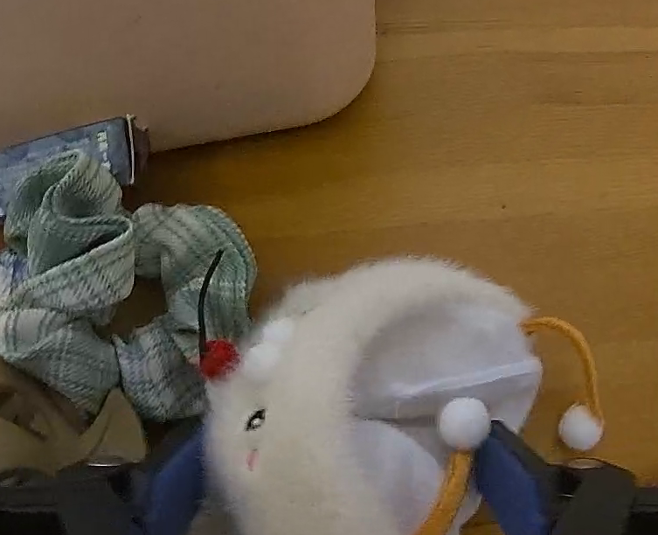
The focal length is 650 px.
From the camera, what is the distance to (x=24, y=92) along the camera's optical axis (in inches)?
6.93

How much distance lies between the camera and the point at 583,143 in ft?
0.654

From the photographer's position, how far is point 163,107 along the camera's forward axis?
0.194 metres

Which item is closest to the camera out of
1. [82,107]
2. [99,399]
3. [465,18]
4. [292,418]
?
[292,418]

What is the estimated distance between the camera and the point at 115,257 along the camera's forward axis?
0.150 meters

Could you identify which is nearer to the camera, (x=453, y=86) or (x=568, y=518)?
(x=568, y=518)

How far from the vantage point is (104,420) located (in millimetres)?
148

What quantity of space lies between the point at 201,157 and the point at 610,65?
0.153 meters

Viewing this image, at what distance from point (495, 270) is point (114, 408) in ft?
0.357

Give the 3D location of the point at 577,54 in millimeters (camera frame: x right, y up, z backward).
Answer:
(93, 81, -225)

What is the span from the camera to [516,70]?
0.224 m

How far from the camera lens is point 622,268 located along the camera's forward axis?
6.83 inches

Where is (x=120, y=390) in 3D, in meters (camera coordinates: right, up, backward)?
(-0.052, -0.030, -0.153)

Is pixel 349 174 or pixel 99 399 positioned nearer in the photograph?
pixel 99 399

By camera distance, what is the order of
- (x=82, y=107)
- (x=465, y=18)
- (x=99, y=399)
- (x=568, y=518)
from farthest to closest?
1. (x=465, y=18)
2. (x=82, y=107)
3. (x=99, y=399)
4. (x=568, y=518)

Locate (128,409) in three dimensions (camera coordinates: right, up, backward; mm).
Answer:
(-49, -34, -152)

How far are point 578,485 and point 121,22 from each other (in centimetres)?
15.3

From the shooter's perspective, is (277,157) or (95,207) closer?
(95,207)

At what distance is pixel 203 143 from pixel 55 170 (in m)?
0.076

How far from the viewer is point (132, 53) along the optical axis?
172mm

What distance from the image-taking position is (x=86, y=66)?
173 millimetres

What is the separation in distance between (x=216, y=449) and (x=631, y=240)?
134mm

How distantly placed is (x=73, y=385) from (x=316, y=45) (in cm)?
11.6
